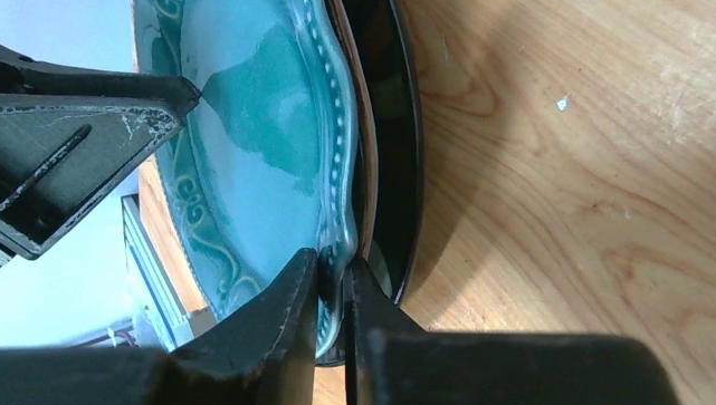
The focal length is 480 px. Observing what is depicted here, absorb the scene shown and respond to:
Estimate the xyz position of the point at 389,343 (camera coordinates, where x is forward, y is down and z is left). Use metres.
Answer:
(0.034, 0.010, -0.002)

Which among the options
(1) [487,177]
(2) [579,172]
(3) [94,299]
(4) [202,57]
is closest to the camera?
(2) [579,172]

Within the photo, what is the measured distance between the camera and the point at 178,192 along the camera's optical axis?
0.255 metres

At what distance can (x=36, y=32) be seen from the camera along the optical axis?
41.3 cm

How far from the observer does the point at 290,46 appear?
168 millimetres

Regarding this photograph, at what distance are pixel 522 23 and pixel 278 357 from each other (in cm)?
10.5

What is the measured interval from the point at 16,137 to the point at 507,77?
18.5 centimetres

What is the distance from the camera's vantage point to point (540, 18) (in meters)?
0.121

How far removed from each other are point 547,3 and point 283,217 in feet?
0.412

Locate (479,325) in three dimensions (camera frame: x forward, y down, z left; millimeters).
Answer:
(165, 42, -42)

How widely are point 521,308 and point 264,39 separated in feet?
0.431

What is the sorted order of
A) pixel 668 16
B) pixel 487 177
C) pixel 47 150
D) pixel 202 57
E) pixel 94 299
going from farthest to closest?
pixel 94 299
pixel 202 57
pixel 47 150
pixel 487 177
pixel 668 16

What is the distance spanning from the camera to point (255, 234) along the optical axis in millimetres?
222

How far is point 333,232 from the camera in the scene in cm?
13.4

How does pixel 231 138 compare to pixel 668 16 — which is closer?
pixel 668 16

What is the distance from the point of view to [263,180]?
0.207 meters

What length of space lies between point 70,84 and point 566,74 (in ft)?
0.673

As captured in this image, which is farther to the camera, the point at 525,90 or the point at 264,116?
the point at 264,116

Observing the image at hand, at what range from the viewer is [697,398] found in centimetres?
11.4

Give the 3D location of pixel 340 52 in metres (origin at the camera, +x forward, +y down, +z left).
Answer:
(0.122, -0.038, 0.005)

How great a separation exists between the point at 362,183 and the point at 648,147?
6.9 cm

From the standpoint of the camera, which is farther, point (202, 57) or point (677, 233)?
point (202, 57)

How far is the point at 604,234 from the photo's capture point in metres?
0.122
